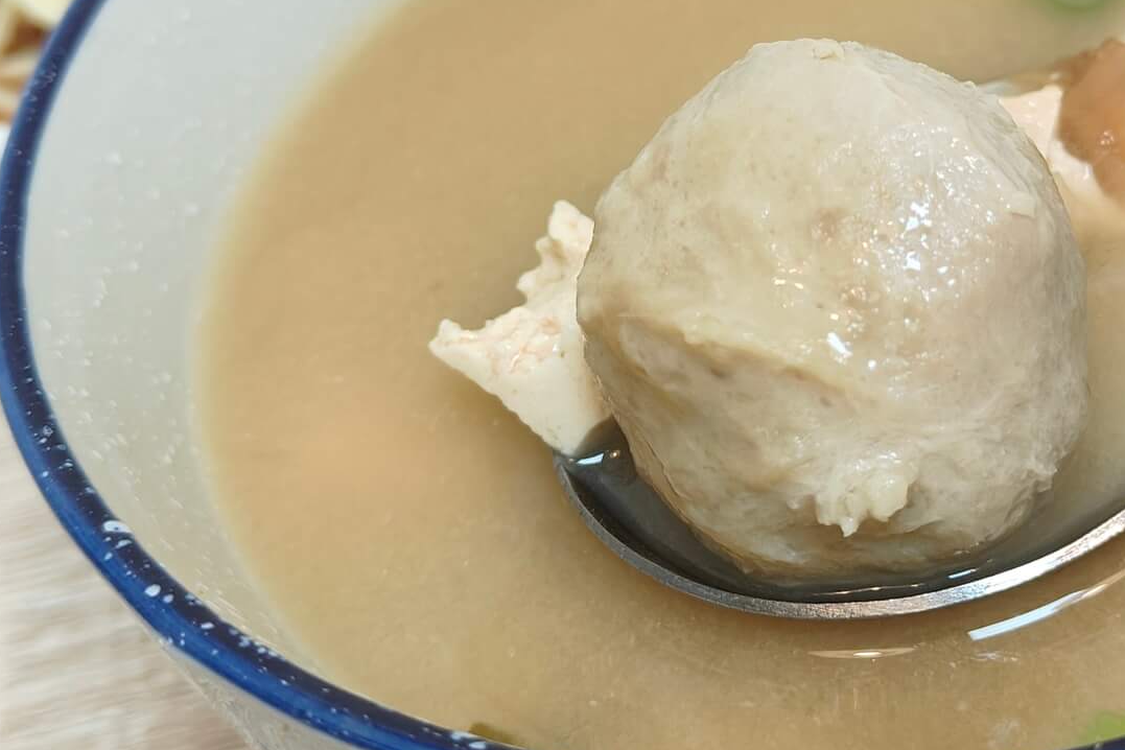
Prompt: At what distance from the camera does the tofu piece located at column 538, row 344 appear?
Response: roughly 185 millimeters

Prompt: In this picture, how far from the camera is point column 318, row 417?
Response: roughly 196 millimeters

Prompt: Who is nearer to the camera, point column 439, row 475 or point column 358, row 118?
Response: point column 439, row 475

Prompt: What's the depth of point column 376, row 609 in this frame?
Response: roughly 182 millimeters

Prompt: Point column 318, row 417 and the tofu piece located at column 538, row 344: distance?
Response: roughly 21 millimeters

